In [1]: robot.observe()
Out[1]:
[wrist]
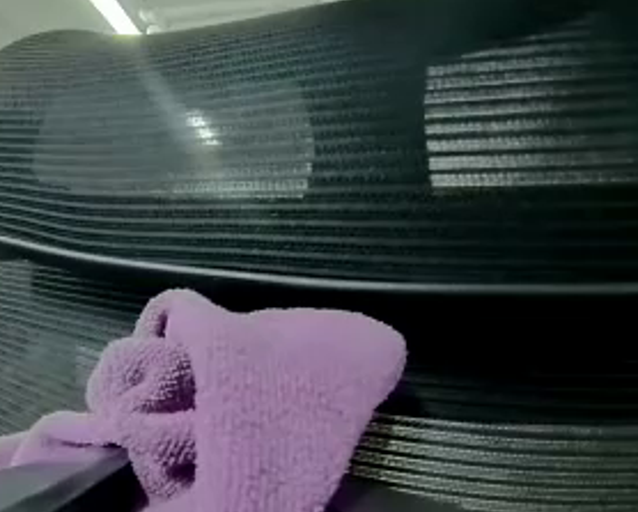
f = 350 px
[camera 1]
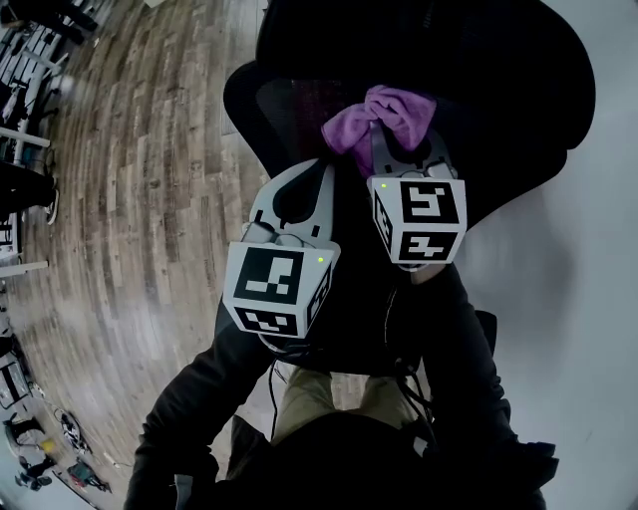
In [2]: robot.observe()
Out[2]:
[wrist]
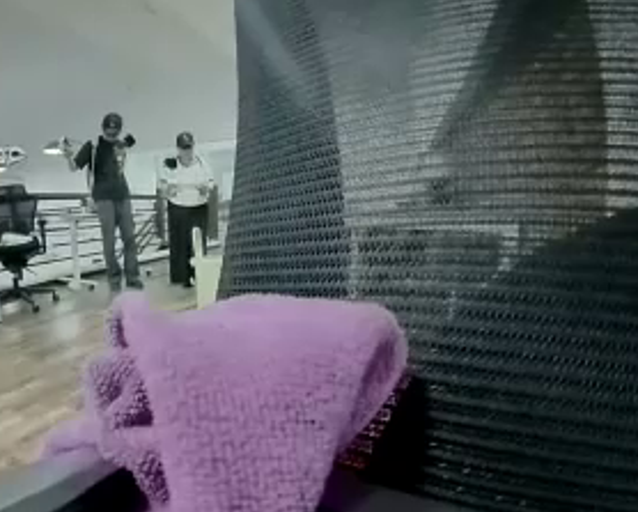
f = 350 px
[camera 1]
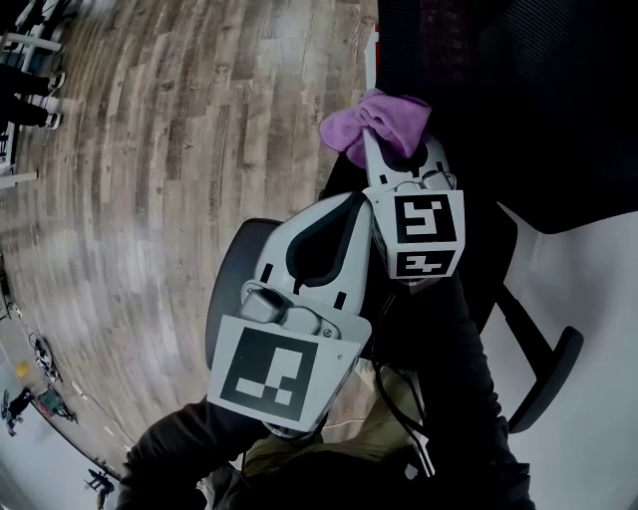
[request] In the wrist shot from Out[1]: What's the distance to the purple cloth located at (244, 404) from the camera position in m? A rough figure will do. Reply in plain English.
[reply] The purple cloth located at (244, 404) lies at roughly 0.07m from the camera.
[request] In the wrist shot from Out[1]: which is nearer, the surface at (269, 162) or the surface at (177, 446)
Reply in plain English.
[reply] Looking at the surface at (269, 162) and the surface at (177, 446), what sits nearer the lens is the surface at (177, 446).
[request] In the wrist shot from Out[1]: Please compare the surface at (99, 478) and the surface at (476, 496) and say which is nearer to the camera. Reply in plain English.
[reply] Of the two, the surface at (99, 478) and the surface at (476, 496), the one nearest the camera is the surface at (99, 478).
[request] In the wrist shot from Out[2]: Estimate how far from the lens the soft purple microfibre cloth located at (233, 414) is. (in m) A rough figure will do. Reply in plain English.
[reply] The z-distance from the camera to the soft purple microfibre cloth located at (233, 414) is 0.06m.
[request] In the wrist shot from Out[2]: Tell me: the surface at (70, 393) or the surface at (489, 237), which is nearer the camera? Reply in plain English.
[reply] From the camera's viewpoint, the closer of the surface at (70, 393) and the surface at (489, 237) is the surface at (489, 237).
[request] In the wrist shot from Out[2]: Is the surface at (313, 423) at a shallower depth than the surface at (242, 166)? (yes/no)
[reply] Yes
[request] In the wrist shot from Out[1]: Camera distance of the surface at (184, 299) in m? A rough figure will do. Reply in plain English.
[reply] Seen from the camera, the surface at (184, 299) lies at a depth of 0.09m.
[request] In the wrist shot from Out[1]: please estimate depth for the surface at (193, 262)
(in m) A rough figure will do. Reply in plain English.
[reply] The estimated depth of the surface at (193, 262) from the camera is 0.10m.
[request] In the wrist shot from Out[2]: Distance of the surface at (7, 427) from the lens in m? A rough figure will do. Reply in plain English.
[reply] The distance between the camera and the surface at (7, 427) comes out to 0.78m.
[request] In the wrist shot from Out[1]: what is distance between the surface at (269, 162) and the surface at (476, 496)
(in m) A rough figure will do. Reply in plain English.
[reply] The surface at (476, 496) lies at a distance from the surface at (269, 162) of about 0.13m.
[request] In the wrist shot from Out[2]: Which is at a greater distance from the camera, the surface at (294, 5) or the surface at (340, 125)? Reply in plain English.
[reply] Given the surface at (294, 5) and the surface at (340, 125), the farther one from the lens is the surface at (294, 5).
